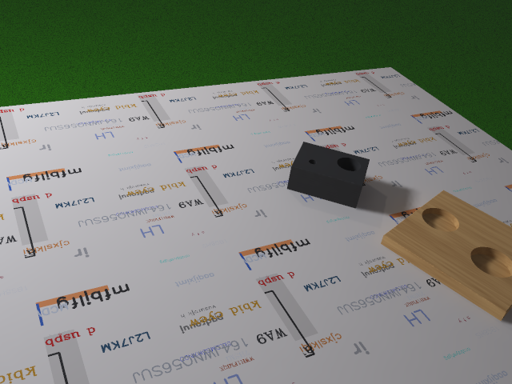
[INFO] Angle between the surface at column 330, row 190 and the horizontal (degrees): 90
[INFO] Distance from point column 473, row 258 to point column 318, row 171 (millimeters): 171
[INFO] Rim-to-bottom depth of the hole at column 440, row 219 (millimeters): 8
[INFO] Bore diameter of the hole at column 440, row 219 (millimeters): 37
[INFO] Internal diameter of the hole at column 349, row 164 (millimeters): 26
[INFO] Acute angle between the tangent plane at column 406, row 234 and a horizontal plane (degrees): 0
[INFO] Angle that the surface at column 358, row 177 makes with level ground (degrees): 0
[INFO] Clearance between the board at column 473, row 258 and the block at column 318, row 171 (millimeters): 48
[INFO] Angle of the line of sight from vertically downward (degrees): 54
